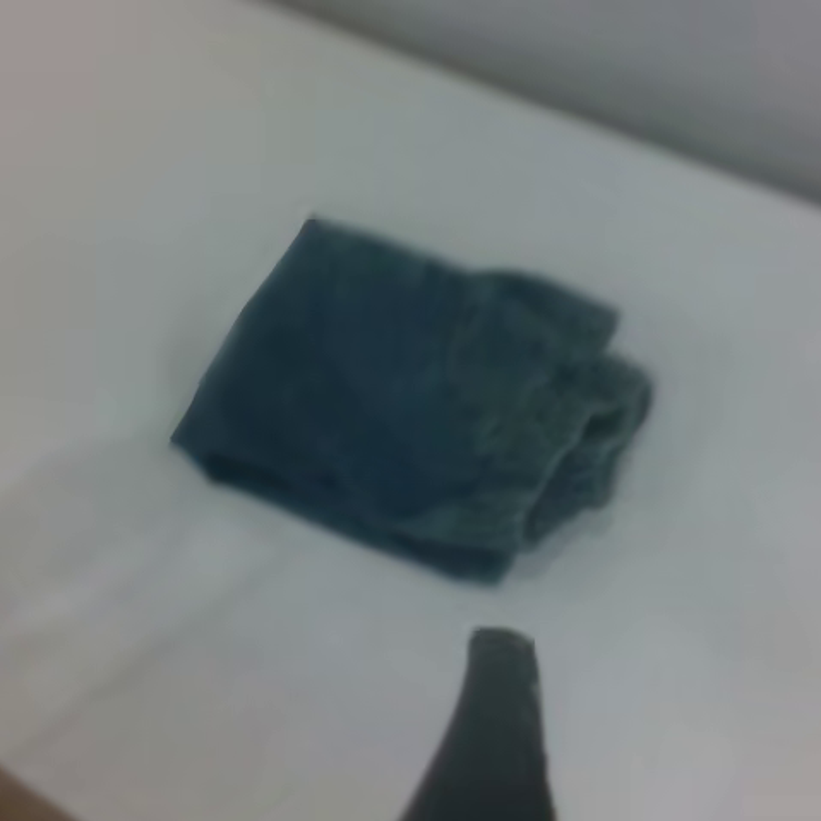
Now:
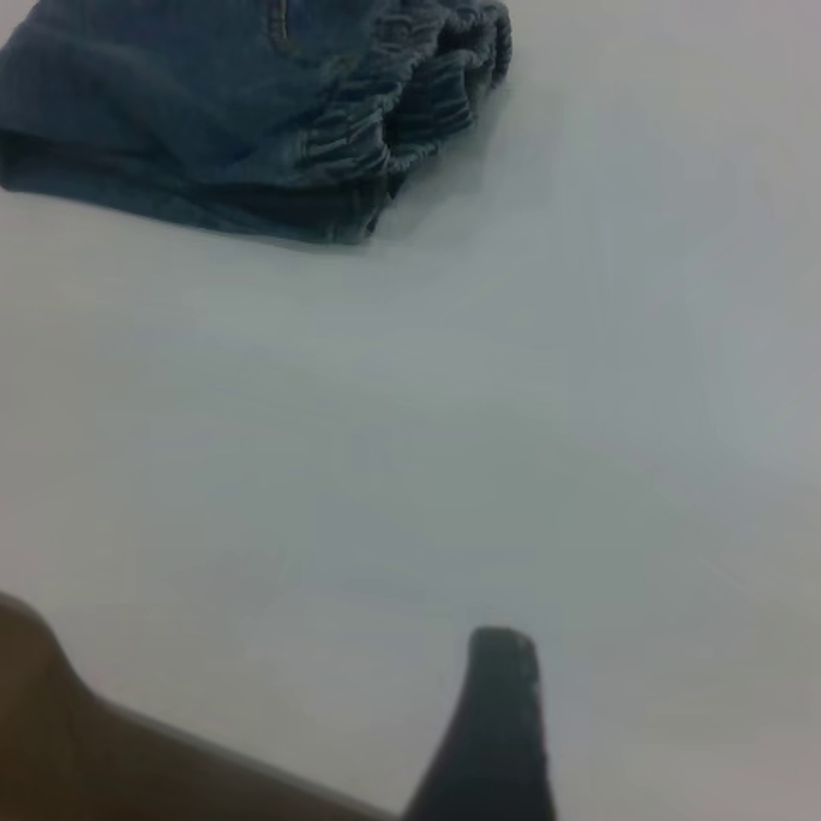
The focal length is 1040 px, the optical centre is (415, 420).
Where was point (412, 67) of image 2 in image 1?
[555, 465]
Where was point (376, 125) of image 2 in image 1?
[518, 523]
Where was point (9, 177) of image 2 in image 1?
[214, 478]
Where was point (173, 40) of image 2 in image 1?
[357, 378]
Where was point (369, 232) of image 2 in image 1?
[506, 573]
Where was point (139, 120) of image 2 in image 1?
[324, 461]
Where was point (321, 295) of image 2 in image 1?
[464, 631]
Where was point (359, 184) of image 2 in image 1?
[503, 547]
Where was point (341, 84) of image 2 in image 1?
[495, 463]
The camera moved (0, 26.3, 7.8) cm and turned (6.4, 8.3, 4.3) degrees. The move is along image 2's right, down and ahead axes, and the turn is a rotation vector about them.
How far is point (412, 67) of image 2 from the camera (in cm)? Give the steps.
In image 1: (555, 465)
Lens distortion: small
Corrected for the turn = (555, 465) rotated by (-6.4, -8.3, -4.3) degrees = (412, 577)
Disparity in y = 577 - 67 = 510 px
Pixels from centre = 577 - 420 = 157 px
Depth = (focal length * move down - pixels from centre * move ahead) / disparity = (1040 * 26.3 - 157 * 7.8) / 510 = (27352 - 1224.6) / 510 = 26127.4 / 510 = 51.2 cm
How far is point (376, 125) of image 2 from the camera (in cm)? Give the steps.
In image 1: (518, 523)
Lens distortion: small
Corrected for the turn = (518, 523) rotated by (-6.4, -8.3, -4.3) degrees = (379, 639)
Disparity in y = 639 - 125 = 514 px
Pixels from centre = 639 - 420 = 219 px
Depth = (focal length * move down - pixels from centre * move ahead) / disparity = (1040 * 26.3 - 219 * 7.8) / 514 = (27352 - 1708.2) / 514 = 25643.8 / 514 = 49.9 cm
